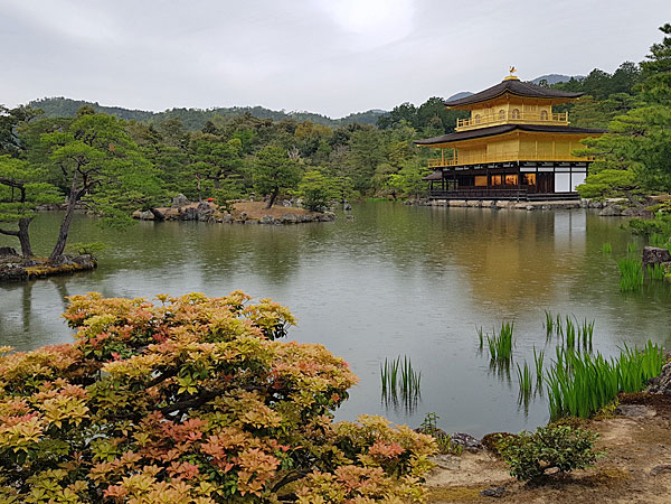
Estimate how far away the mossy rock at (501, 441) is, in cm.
431.2
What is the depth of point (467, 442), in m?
4.320
